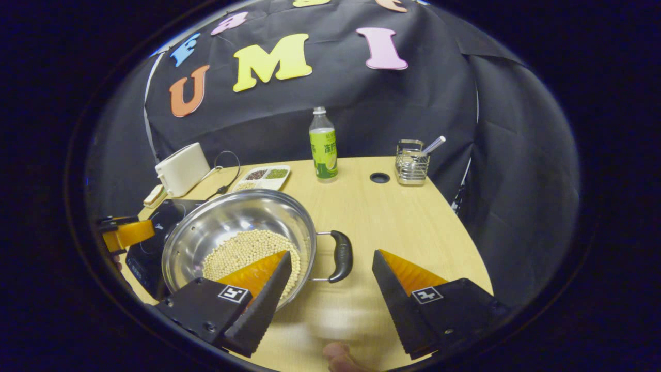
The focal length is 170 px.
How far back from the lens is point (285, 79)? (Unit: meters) 0.498 meters
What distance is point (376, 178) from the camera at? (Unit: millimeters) 442 millimeters
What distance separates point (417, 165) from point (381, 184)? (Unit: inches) 4.4 inches
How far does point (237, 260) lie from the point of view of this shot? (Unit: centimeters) 22.5 centimeters
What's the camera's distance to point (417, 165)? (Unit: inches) 14.7 inches
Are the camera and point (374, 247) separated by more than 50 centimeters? Nope
